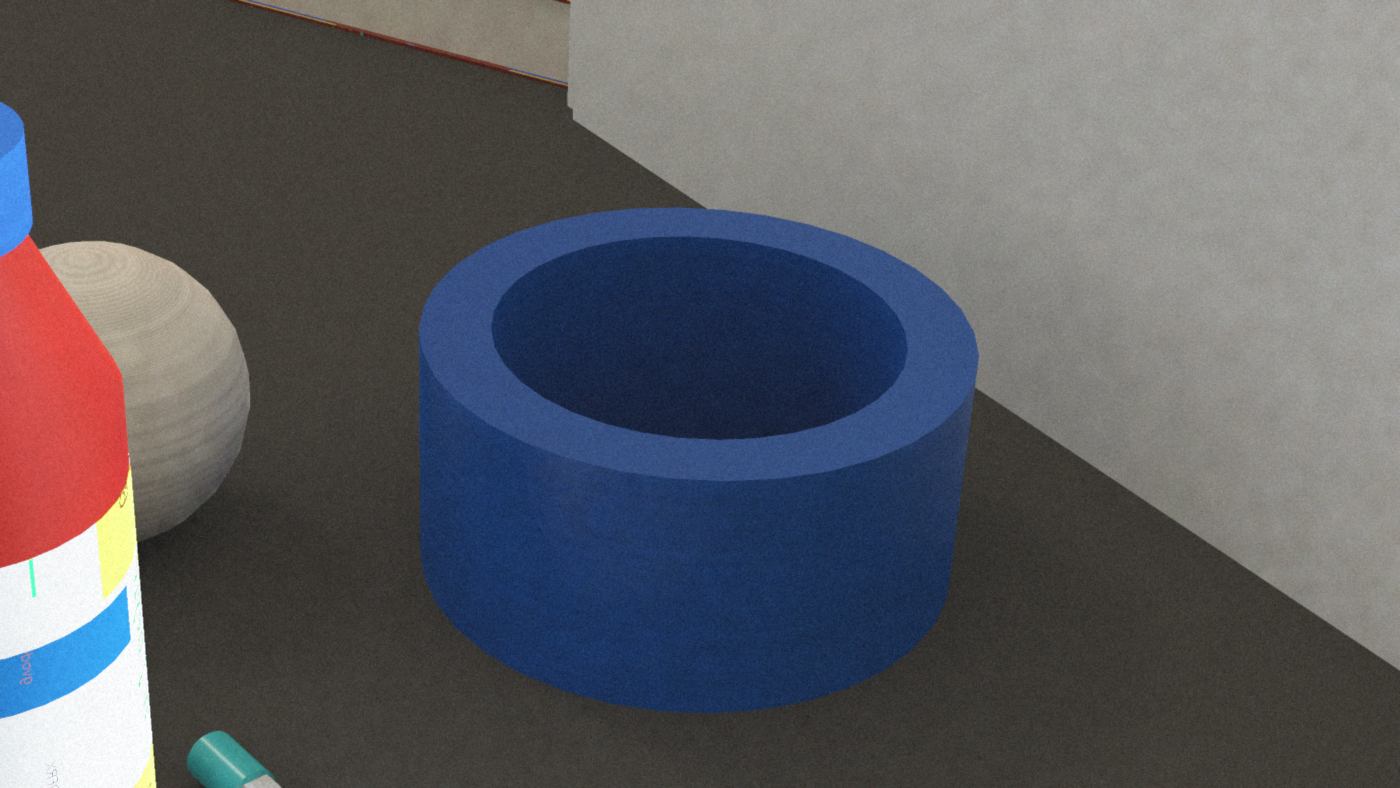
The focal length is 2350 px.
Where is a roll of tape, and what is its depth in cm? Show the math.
Location: (688, 522)
Edges: (420, 446), (962, 474)
Apparent size = sqrt((962 - 420)**2 + (474 - 446)**2) = 543 px
Actual size ~ 9.7 cm
Depth = focal length * actual size / apparent size = 2350 * 9.7 / 543 = 42.0 cm
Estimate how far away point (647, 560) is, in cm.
39.4
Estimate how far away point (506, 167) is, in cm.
59.7
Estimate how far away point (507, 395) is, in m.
0.41
